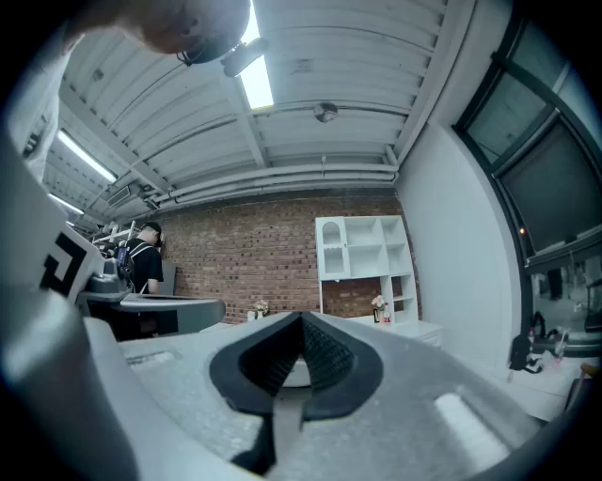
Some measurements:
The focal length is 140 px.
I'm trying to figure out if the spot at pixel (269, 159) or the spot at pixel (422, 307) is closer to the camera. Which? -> the spot at pixel (422, 307)
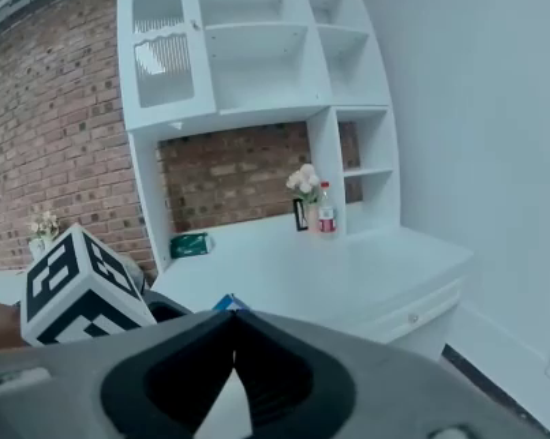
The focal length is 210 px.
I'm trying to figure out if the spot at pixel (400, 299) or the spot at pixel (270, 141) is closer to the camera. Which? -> the spot at pixel (400, 299)
